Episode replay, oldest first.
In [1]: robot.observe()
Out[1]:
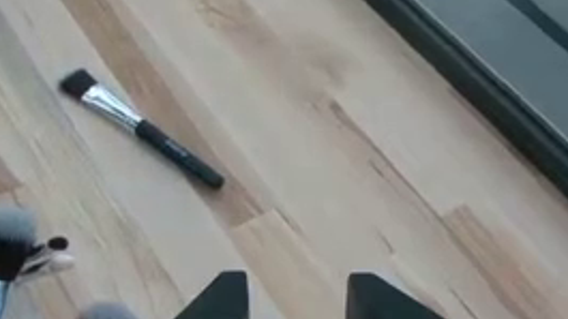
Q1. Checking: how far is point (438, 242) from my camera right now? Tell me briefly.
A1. The distance from the camera to point (438, 242) is 43.4 cm.

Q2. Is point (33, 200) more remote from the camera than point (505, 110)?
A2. Nope.

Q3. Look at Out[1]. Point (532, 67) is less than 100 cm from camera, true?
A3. Nope.

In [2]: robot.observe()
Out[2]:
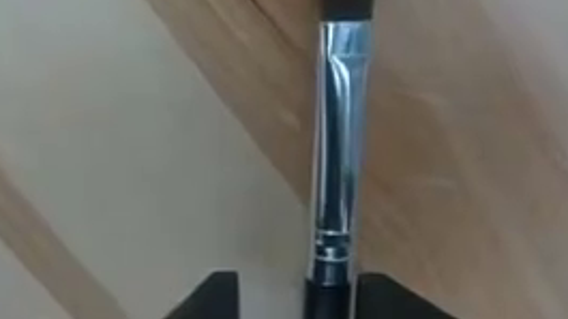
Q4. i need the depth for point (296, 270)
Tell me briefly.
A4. Measured from the camera, point (296, 270) is 11.1 cm away.

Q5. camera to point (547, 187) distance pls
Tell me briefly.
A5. Point (547, 187) appears at a camera distance of 10.9 cm.

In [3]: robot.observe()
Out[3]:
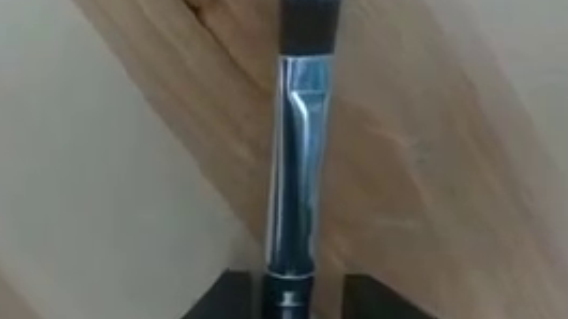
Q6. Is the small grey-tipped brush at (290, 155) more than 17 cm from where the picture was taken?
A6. Nope.

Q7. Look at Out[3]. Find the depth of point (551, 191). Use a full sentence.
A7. The distance from the camera to point (551, 191) comes out to 9.2 cm.

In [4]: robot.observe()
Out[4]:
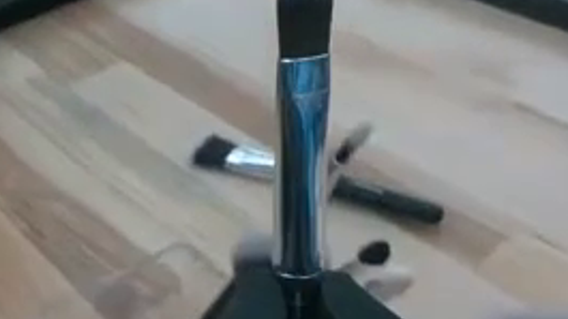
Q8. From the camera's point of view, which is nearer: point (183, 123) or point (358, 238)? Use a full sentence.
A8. Of point (358, 238) and point (183, 123), the one nearer the lens is point (358, 238).

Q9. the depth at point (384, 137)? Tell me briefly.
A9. The z-distance from the camera to point (384, 137) is 37.9 cm.

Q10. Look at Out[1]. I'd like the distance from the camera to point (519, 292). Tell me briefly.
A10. The camera depth at point (519, 292) is 42.4 cm.

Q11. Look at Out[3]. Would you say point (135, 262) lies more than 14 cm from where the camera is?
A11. Nope.

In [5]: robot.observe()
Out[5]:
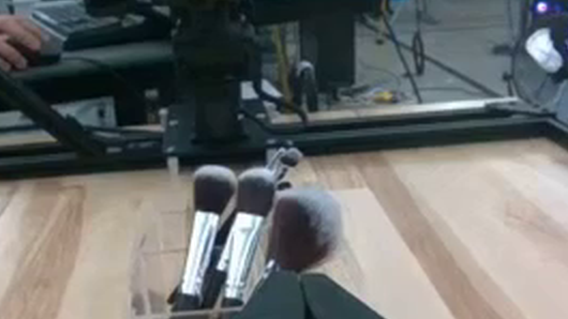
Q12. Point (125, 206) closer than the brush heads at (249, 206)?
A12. Nope.

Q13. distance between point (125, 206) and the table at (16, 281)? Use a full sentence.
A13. Point (125, 206) and the table at (16, 281) sit about 14.9 cm from each other.

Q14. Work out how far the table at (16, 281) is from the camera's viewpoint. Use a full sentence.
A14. Seen from the camera, the table at (16, 281) lies at a depth of 50.7 cm.

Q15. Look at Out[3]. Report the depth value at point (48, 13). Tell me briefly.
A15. The camera sees point (48, 13) at a depth of 7.8 cm.

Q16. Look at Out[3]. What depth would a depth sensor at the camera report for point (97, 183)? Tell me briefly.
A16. Point (97, 183) lies at roughly 8.5 cm from the camera.

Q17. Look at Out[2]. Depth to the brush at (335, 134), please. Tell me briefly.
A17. The brush at (335, 134) is at a depth of 10.2 cm.

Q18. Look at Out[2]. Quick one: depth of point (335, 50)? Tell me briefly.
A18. The picture puts point (335, 50) at a depth of 9.9 cm.

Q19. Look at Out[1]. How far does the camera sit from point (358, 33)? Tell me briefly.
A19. The picture puts point (358, 33) at a depth of 54.5 cm.

